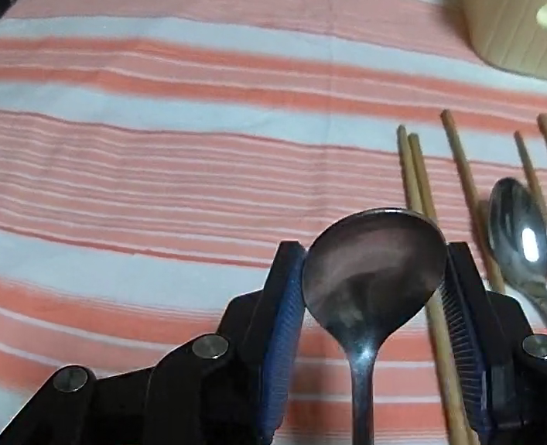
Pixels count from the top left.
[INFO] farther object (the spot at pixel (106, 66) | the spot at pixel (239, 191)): the spot at pixel (106, 66)
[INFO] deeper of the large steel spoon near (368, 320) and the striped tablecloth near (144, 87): the striped tablecloth
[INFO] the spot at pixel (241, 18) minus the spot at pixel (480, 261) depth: 0.106m
